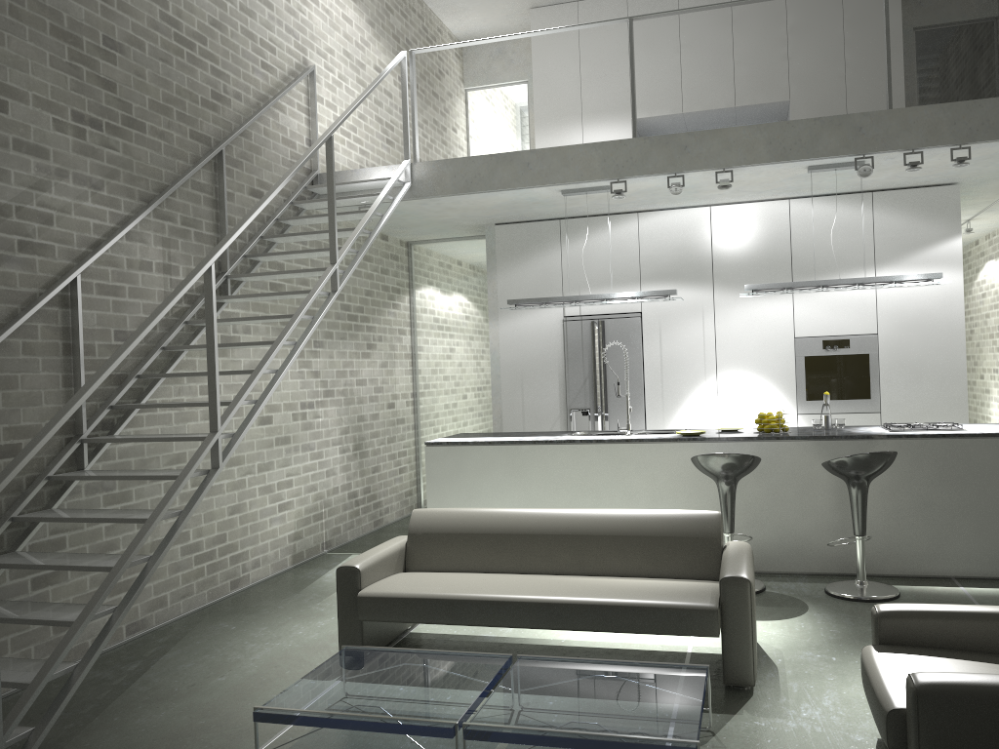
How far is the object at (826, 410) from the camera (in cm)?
658.1
